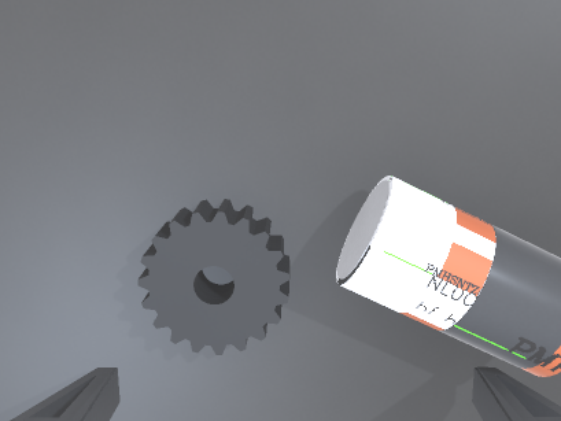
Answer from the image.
What depth would a depth sensor at the camera report for the gear at pixel (209,301) in centimetres? About 13.8 centimeters.
What's the distance from my viewpoint to the surface at (366,44) in centimetres? About 13.7 centimeters.
Which has the larger depth value, the battery at pixel (469,279) or the surface at (126,215)? The surface at (126,215).
Of the surface at (338,351) and the surface at (446,279), which one is farther from the camera? The surface at (338,351).
What's the spatial distance between the battery at pixel (469,279) and the surface at (126,215) in centimetres? About 7.9 centimeters.
How far from the camera would you say the surface at (468,111) is in centimetres? About 13.9 centimeters.
Camera-to-surface at (312,78) range in centimetres? About 13.8 centimeters.
